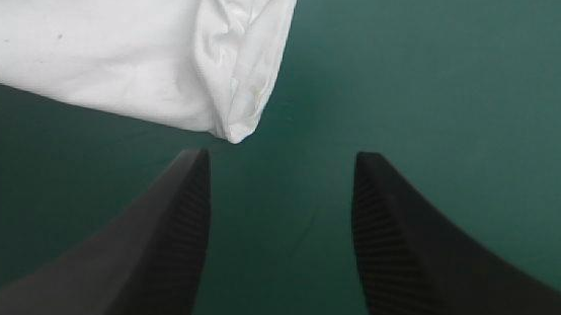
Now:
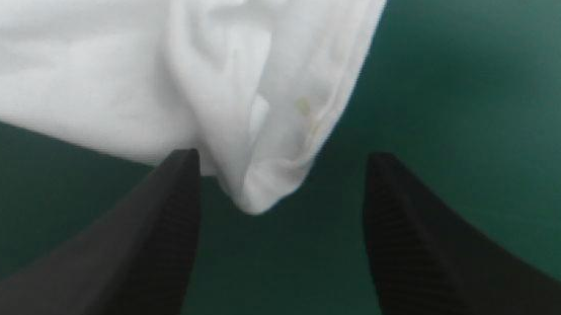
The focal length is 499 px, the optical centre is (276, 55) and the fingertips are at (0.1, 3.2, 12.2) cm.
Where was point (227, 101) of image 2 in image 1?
[220, 78]
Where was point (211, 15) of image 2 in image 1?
[213, 38]
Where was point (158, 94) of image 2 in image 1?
[181, 88]
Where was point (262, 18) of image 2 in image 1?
[234, 43]
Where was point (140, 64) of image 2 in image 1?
[171, 74]
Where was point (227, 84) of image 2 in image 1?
[220, 70]
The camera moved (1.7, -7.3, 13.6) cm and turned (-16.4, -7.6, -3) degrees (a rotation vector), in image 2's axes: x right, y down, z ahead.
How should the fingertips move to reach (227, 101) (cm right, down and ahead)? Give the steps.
In image 1: (220, 78)
Lens distortion: small
With the camera's turn undone = (220, 78) rotated by (16.4, 7.6, 3) degrees = (289, -68)
Shift in y = -68 - 101 = -169 px
Pixels from centre = -68 - 55 = -123 px
Depth = (focal length * move down - pixels from centre * move ahead) / shift = (499 * (-7.3) - (-123) * 13.6) / (-169) = (-3642.7 - (-1672.8)) / (-169) = -1969.9 / (-169) = 11.7 cm
Right of the camera = (x - centre x) * depth / focal length = (227 - 276) * 11.7 / 499 = -1.1 cm
Down from the camera = (y - centre y) * depth / focal length = (101 - 55) * 11.7 / 499 = 1.1 cm
Offset = (right, down, depth) - fingertips = (-1.1, 1.1, 11.7) - (0.1, 3.2, 12.2) = (-1.2, -2.1, -0.5) cm
Is that point where the fingertips would close? no
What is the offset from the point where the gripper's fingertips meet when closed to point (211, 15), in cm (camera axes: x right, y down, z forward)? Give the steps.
In image 1: (213, 38)
Lens distortion: small
With the camera's turn undone = (213, 38) rotated by (16.4, 7.6, 3) degrees = (283, -112)
Shift in y = -112 - 15 = -127 px
Pixels from centre = -112 - 55 = -167 px
Depth = (focal length * move down - pixels from centre * move ahead) / shift = (499 * (-7.3) - (-167) * 13.6) / (-127) = (-3642.7 - (-2271.2)) / (-127) = -1371.5 / (-127) = 10.8 cm
Right of the camera = (x - centre x) * depth / focal length = (211 - 276) * 10.8 / 499 = -1.4 cm
Down from the camera = (y - centre y) * depth / focal length = (15 - 55) * 10.8 / 499 = -0.9 cm
Offset = (right, down, depth) - fingertips = (-1.4, -0.9, 10.8) - (0.1, 3.2, 12.2) = (-1.5, -4.1, -1.4) cm
Is that point where the fingertips would close? no
